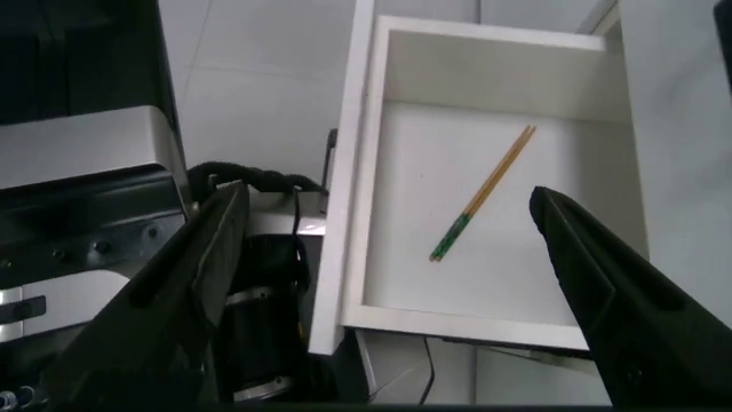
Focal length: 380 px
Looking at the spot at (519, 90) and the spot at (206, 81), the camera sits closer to the spot at (519, 90).
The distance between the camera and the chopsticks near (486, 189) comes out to 46.9 cm.
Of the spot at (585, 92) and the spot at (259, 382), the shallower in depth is the spot at (585, 92).
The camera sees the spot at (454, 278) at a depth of 44.1 cm.
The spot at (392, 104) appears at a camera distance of 51.5 cm.
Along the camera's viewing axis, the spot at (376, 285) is 45.2 cm out.
